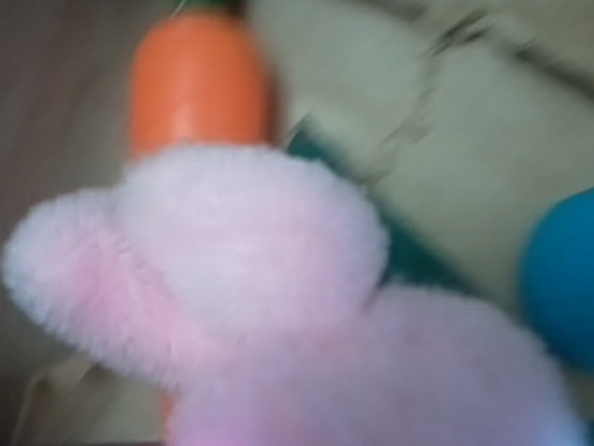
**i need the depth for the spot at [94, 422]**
13 cm.

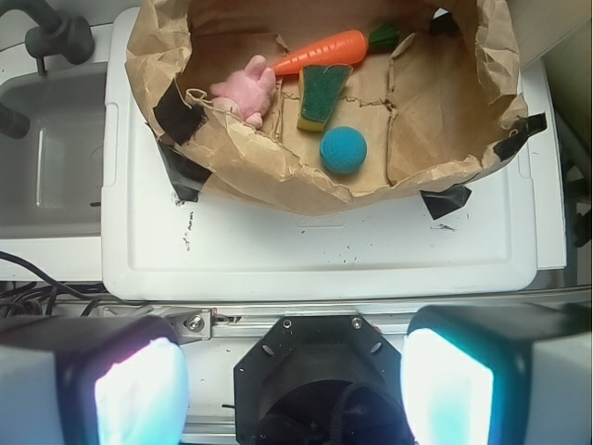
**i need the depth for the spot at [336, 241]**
28 cm.

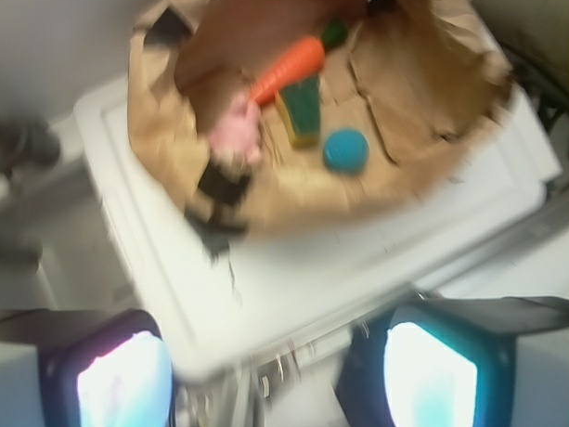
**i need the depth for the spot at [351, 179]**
29 cm.

